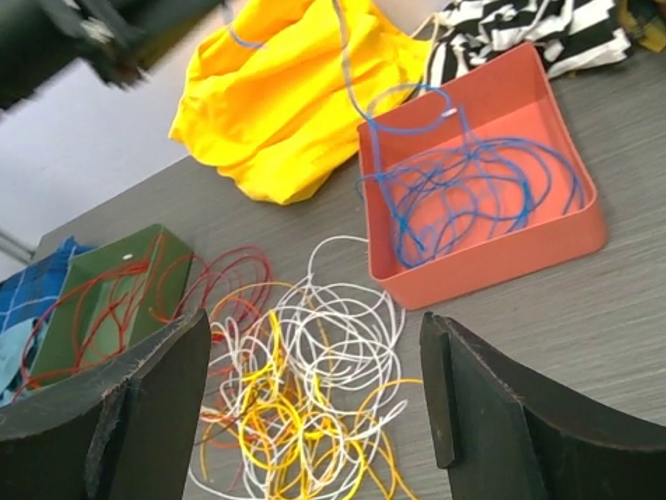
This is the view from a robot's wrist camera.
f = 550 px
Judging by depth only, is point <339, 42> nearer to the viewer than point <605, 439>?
no

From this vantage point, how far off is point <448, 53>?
59.8 cm

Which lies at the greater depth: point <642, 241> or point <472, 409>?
point <642, 241>

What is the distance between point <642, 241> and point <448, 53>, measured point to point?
29.6 cm

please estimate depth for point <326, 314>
53.3 cm

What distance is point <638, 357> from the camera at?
37.2 cm

